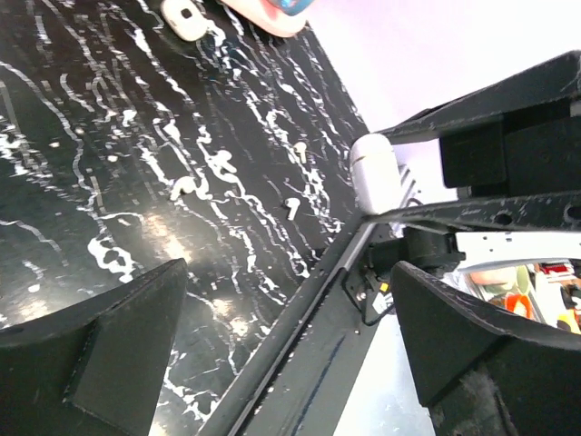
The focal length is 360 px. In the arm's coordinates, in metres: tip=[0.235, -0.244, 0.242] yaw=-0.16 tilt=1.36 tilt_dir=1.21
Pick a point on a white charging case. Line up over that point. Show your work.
White charging case: pixel (376, 179)
Spot straight below the gripper: (103, 318)
Error right in the picture ≈ 0.047 m
Error up in the picture ≈ 0.054 m
Picture right, in the arm's axes = (cos(yaw), sin(yaw)) = (cos(-0.16), sin(-0.16)) = (0.987, -0.159)
Picture up, in the arm's axes = (-sin(yaw), cos(yaw)) = (0.159, 0.987)
Move = error right × picture right + error up × picture up = 0.047 × (0.987, -0.159) + 0.054 × (0.159, 0.987) = (0.055, 0.046) m
New position = tip + move = (0.235, -0.244) + (0.055, 0.046) = (0.290, -0.198) m
Length of the move = √(0.055² + 0.046²) = 0.072 m
Lined up to begin with (within 0.02 m)? 0.072 ≥ 0.02, so no
